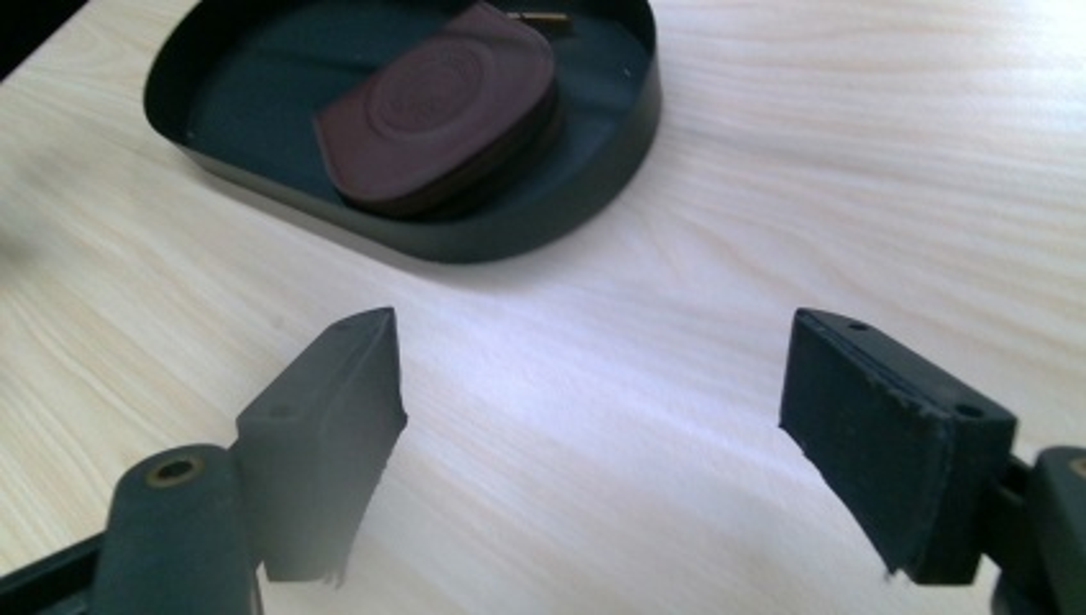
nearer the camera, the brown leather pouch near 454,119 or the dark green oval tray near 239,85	the brown leather pouch
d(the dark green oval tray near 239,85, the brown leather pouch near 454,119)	19.0 cm
